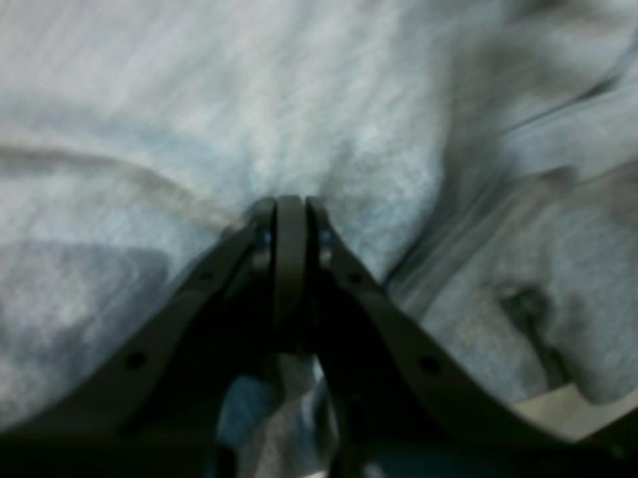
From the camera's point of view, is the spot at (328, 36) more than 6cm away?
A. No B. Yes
B

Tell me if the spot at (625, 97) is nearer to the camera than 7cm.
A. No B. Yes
A

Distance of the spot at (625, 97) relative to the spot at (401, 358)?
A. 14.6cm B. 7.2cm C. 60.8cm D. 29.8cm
A

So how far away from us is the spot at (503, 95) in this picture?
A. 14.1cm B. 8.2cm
A

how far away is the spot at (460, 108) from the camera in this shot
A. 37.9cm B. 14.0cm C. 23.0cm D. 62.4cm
B

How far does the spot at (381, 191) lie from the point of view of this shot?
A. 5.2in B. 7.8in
A

